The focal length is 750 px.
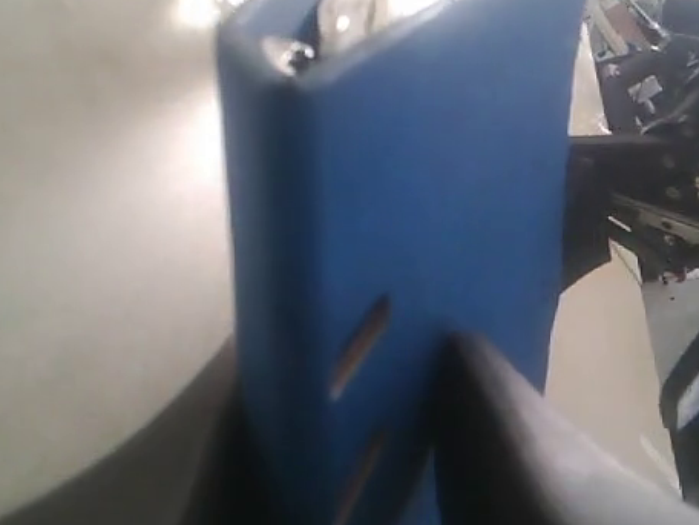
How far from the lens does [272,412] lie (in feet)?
0.281

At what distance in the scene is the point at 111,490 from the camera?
0.237ft

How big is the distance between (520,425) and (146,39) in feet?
0.847

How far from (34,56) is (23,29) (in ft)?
0.034

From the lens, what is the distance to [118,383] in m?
0.211

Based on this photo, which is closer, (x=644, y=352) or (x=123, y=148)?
(x=123, y=148)

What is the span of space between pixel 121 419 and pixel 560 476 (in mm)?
154

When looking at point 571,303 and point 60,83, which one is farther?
point 571,303

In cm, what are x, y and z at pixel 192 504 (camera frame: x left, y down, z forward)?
(1.4, 2.2, 7.0)

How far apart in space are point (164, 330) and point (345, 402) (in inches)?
6.11

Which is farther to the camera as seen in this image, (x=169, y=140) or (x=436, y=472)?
(x=169, y=140)

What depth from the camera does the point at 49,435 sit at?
0.188m

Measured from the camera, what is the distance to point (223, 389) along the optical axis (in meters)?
0.096

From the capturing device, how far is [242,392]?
9.4cm

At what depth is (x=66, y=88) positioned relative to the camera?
0.824 feet

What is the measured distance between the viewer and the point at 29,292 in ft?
0.665

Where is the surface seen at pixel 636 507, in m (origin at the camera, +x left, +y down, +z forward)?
(-0.027, 0.023, 0.072)
